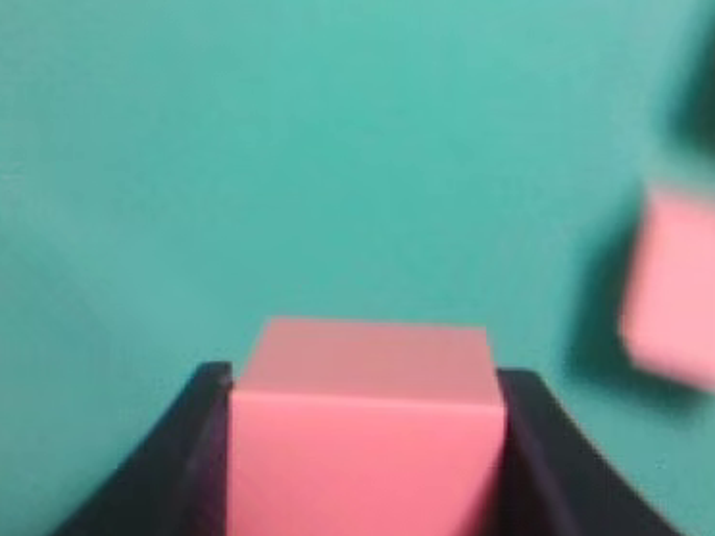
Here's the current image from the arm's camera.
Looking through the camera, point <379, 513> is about 0.108 metres away.
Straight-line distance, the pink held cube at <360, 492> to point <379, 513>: 0.003 metres.
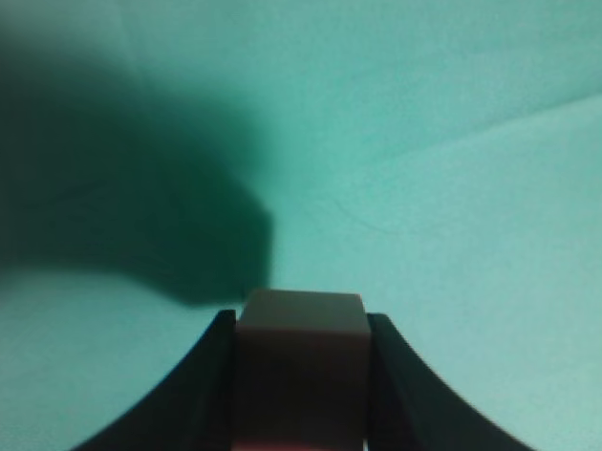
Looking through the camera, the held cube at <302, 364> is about 0.103 metres away.
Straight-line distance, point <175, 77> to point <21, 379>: 0.112 metres.
